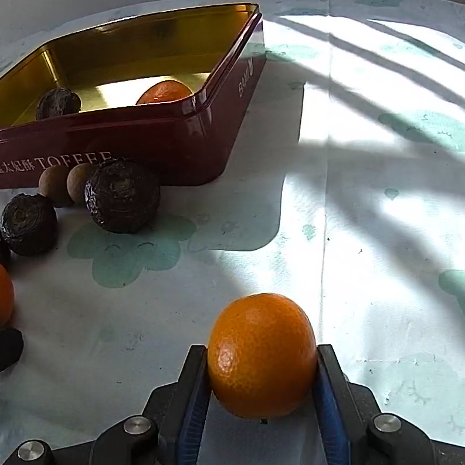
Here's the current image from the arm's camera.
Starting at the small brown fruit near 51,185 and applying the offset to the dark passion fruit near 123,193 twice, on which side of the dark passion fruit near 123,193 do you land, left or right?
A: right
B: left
A
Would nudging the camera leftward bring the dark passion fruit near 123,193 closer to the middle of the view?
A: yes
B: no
A
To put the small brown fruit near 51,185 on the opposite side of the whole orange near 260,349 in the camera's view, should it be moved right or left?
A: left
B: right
B
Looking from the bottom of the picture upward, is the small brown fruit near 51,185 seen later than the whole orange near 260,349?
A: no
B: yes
B
